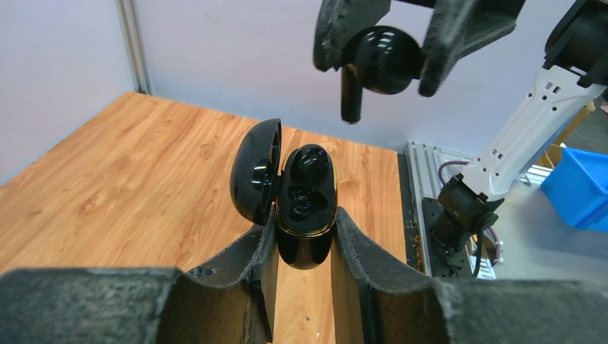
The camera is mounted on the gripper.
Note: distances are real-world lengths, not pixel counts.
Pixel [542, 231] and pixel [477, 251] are 22.8 centimetres apart.
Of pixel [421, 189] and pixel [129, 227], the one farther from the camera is pixel [421, 189].
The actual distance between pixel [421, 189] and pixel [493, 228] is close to 16.4 centimetres.
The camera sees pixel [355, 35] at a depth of 7.5 centimetres.
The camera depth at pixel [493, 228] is 63.9 centimetres.
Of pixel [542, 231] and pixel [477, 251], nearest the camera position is pixel [477, 251].
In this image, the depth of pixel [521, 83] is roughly 68.6 centimetres.
